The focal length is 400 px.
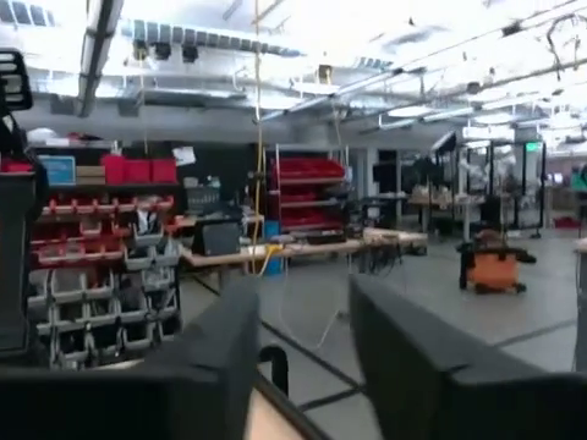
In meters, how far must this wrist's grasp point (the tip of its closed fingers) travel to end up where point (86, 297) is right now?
2.22

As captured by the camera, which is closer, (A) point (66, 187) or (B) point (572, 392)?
(B) point (572, 392)

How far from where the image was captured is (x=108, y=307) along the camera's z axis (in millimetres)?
2069

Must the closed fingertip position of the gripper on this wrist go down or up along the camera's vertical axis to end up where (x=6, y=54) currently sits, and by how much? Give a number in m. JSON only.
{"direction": "up", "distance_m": 0.176}

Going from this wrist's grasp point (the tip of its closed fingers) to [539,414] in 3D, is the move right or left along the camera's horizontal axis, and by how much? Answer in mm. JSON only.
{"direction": "right", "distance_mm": 23}

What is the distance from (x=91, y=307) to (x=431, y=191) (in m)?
4.63

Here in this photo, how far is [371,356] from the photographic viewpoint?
0.287ft

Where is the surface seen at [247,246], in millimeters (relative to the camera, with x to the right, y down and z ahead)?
(-309, 174, 2602)

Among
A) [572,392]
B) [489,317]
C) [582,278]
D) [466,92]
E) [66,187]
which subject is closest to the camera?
[572,392]

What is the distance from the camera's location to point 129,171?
2081mm

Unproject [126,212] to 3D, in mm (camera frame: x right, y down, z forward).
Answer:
(-911, -43, 2085)

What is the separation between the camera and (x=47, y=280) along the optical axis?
1929 mm

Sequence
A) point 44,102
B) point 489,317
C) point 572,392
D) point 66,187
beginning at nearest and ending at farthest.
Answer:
point 572,392
point 66,187
point 489,317
point 44,102

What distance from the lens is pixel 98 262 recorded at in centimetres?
203.7

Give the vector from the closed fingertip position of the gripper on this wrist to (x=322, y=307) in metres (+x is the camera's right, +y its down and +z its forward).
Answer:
(0.255, 0.791, 3.576)

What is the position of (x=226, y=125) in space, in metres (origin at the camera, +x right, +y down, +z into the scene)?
(-0.883, -1.240, 5.131)

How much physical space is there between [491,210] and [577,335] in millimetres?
3318

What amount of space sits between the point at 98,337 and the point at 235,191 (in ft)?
10.40

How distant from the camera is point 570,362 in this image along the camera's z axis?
2557 millimetres

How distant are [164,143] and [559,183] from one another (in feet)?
16.43

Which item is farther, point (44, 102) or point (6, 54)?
point (44, 102)

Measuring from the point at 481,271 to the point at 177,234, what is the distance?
304.7cm

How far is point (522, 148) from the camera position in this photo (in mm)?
5329

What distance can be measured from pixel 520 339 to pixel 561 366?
1.357ft

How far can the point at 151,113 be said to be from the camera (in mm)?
4840

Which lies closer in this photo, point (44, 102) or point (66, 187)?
point (66, 187)

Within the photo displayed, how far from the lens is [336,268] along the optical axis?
5.11m
